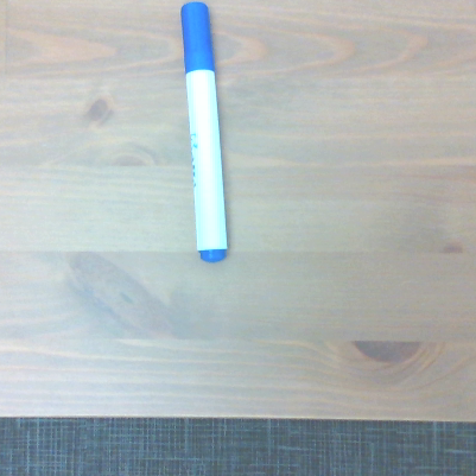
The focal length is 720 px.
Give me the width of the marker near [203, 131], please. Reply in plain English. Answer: The real width of the marker near [203, 131] is roughly 1.5 centimeters.
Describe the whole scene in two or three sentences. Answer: A white marker with a blue cap and a blue end lies nearly upright in the frame on a light greyish-brown wooden surface. The wood has visible grain and several darker knots. Along the bottom edge of the photo is a strip of dark blue-grey woven-looking material.
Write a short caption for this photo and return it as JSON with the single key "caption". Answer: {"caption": "A blue and white marker on a wooden surface"}
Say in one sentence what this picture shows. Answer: A capped marker with a white barrel and blue ends lies on a pale wooden surface with visible grain and knots.
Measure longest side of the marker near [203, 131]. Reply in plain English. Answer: Based on the photo, the length of the marker near [203, 131] is estimated at 13.5 centimeters.
